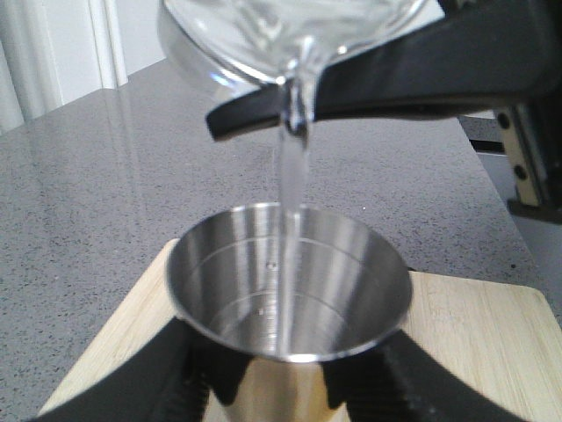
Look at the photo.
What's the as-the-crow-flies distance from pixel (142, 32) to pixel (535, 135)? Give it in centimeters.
Roughly 94.1 centimeters

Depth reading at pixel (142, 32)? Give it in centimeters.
Roughly 92.0 centimeters

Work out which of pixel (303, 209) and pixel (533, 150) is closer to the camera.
Pixel (533, 150)

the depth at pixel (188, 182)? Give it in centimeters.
Roughly 47.5 centimeters

